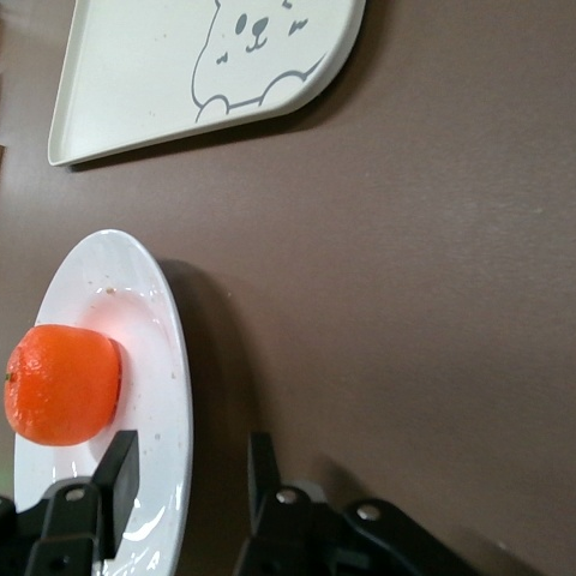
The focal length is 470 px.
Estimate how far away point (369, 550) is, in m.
0.101
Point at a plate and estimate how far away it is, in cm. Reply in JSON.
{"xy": [139, 301], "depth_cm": 26.4}
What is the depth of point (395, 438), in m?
0.146
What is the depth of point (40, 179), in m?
0.527
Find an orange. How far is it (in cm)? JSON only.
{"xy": [63, 384], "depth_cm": 26.1}
